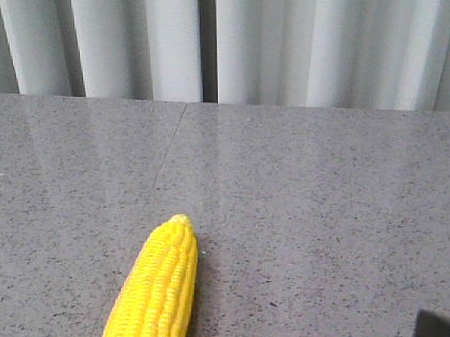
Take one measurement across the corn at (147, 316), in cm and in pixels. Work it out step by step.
Real size: about 4.7 cm
Opposite edges: (114, 305), (186, 329)
Size in the image = sqrt((186 - 114)^2 + (329 - 305)^2) = 76 px
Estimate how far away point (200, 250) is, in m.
0.442
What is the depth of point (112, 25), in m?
0.658
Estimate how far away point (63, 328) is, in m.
0.370
